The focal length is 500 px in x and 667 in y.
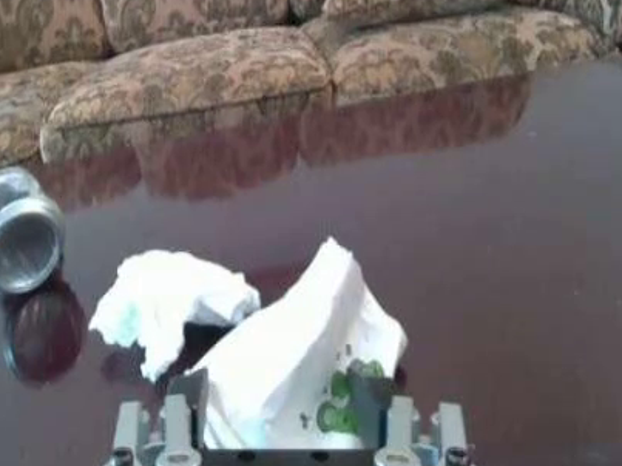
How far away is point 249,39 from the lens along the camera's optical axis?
47.41 inches

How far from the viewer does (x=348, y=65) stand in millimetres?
1000

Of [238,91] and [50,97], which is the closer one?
[238,91]

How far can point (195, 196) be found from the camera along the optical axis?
0.440 m

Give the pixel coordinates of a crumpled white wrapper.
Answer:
[304, 347]

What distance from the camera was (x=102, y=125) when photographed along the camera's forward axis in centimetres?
88.7

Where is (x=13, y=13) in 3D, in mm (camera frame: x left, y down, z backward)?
(859, -478, -1340)

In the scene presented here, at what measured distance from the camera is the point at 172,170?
491mm

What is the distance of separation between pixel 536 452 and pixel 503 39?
2.934ft

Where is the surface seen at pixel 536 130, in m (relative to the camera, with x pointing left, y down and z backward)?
(-0.201, -0.070, -0.484)

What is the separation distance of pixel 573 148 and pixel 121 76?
0.856 m

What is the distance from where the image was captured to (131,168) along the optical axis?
0.499m

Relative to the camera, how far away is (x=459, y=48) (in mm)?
992

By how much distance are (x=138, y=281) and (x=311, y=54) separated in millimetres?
838

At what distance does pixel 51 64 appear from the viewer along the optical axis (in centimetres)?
136.2

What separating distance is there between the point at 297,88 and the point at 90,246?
602mm

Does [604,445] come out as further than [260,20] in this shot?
No

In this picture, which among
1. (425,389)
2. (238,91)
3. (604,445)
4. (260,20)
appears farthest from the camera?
(260,20)
